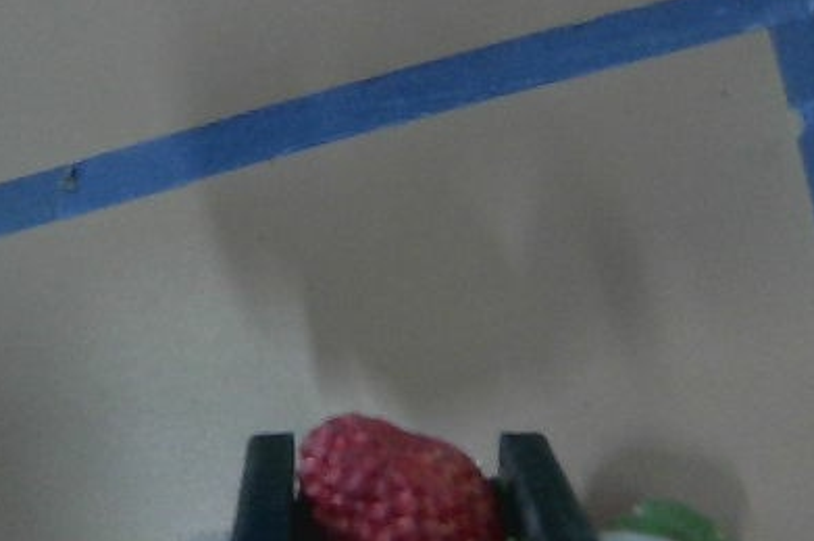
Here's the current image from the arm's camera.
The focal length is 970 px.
Looking at this frame, how far are the fingertips from the plump red strawberry at (398, 537)? Report lengths in meters. A rough figure will do. Return JSON. -> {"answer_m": 0.02}
